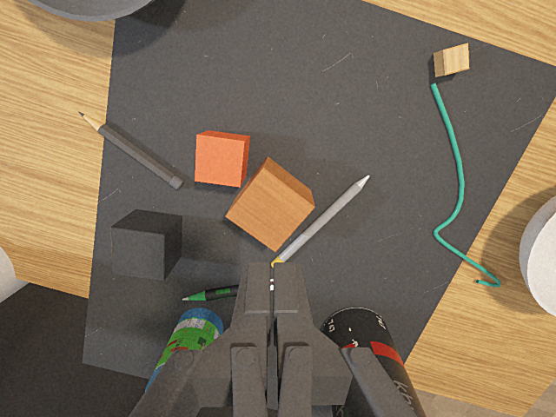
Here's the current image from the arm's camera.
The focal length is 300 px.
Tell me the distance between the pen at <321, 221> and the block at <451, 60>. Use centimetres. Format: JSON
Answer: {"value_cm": 15.1}
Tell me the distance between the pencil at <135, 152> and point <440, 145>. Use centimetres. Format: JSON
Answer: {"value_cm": 24.9}
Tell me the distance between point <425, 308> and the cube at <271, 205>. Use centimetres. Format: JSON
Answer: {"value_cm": 19.8}
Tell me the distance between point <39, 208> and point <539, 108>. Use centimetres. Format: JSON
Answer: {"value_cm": 43.2}
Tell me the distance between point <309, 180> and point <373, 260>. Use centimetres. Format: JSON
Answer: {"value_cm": 9.8}
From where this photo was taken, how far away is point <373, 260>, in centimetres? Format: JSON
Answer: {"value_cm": 28.3}
